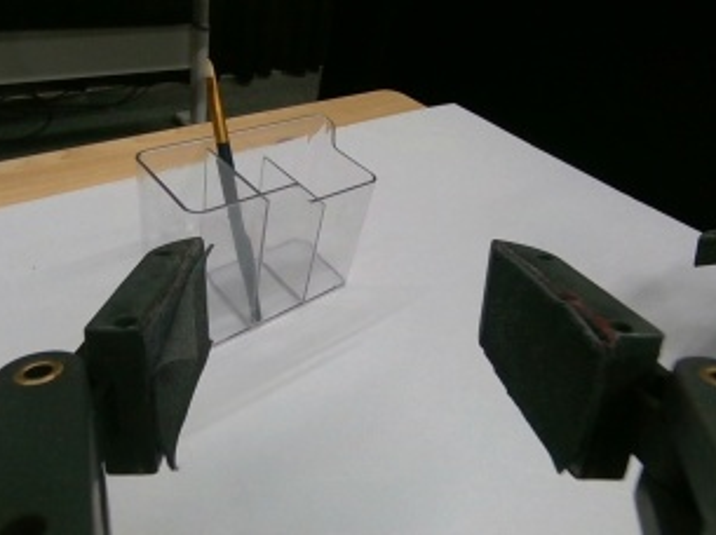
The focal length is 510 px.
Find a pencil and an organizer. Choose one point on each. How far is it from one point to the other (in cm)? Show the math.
Pencil: at (224, 151), depth ~ 28.2 cm
Organizer: at (275, 210), depth ~ 25.7 cm
Gap in the image plane ~ 4.6 cm
Depth gap = 28.2 - 25.7 = 2.5 cm
Distance = sqrt(gap in the image plane**2 + depth gap**2) = sqrt(4.6**2 + 2.5**2) = 5.2 cm
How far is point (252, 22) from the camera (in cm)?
225.7
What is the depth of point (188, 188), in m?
0.284
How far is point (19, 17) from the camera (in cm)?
164.7
